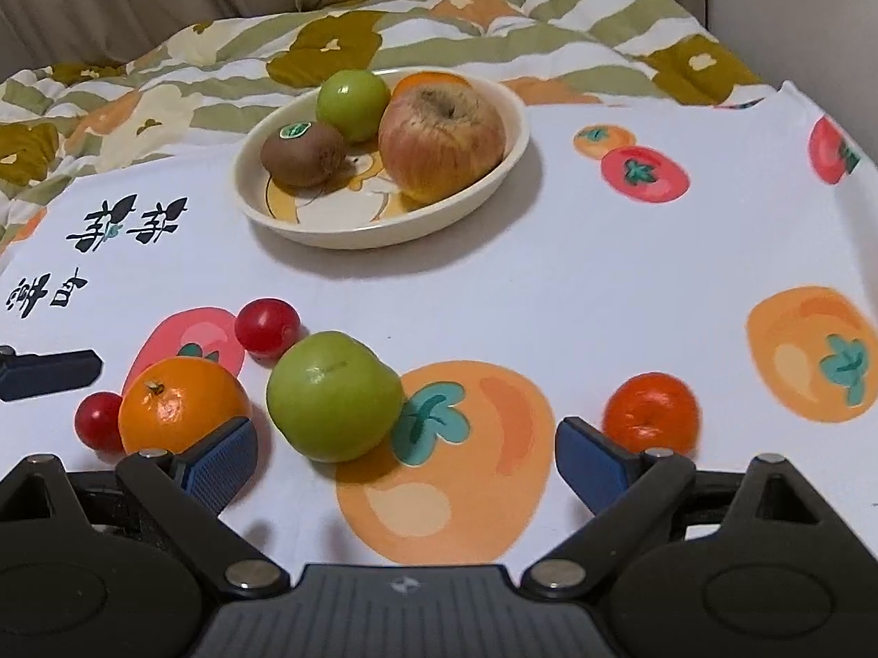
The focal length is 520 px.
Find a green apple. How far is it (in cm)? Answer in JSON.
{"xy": [332, 394], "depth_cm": 18.9}
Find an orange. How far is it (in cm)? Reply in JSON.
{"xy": [179, 405], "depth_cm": 19.3}
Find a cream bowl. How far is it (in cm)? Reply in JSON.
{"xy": [366, 234], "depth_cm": 26.6}
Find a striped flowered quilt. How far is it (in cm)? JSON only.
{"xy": [395, 25], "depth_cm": 86.7}
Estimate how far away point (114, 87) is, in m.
1.165
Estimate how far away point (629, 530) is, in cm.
6.5
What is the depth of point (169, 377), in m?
0.200
